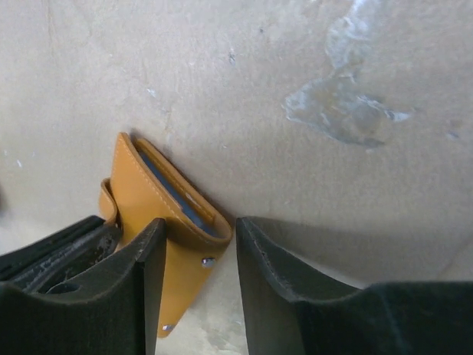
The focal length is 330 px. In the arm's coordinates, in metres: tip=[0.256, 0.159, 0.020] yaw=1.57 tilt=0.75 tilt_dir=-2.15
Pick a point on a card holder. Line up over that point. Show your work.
Card holder: at (147, 193)
Where the gripper would land: (201, 223)
Offset right in the image ≈ -0.027 m
Offset up in the image ≈ 0.008 m
Image right, in the arm's axes = (cos(yaw), sin(yaw)) = (cos(1.57), sin(1.57)) = (0.001, 1.000)
Image up, in the arm's axes = (-sin(yaw), cos(yaw)) = (-1.000, 0.001)
Move = offset right · image right + offset up · image up = -0.027 · (0.001, 1.000) + 0.008 · (-1.000, 0.001) = (-0.008, -0.027) m
Goal = tip + move = (0.256, 0.159) + (-0.008, -0.027) = (0.248, 0.132) m
Length of the move = √((-0.008)² + (-0.027)²) = 0.028 m
Already lined up (within 0.02 m)? 0.028 ≥ 0.02, so no
